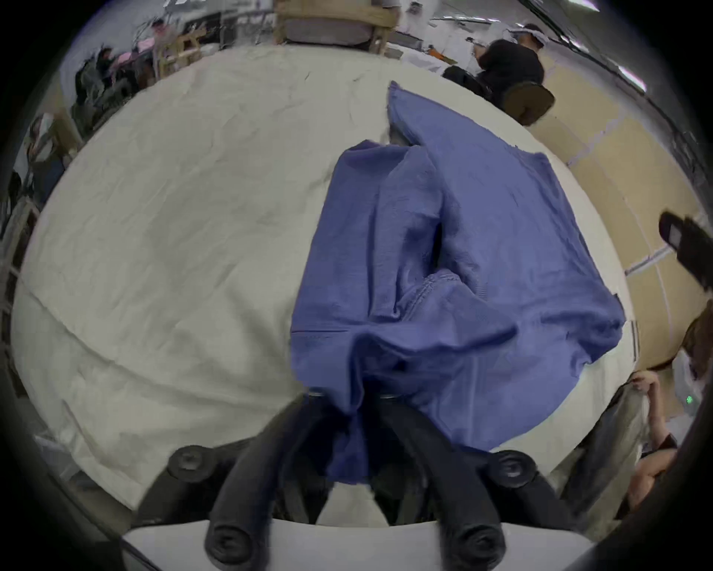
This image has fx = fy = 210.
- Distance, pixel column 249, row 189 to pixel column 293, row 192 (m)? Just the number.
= 0.031
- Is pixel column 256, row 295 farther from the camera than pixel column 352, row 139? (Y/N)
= N
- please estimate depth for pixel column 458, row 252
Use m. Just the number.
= 0.128
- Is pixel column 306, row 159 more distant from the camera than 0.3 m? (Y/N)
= N
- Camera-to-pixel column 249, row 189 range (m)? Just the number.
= 0.120
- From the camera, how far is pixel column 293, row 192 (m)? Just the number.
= 0.126
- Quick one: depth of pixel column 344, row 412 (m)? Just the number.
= 0.087
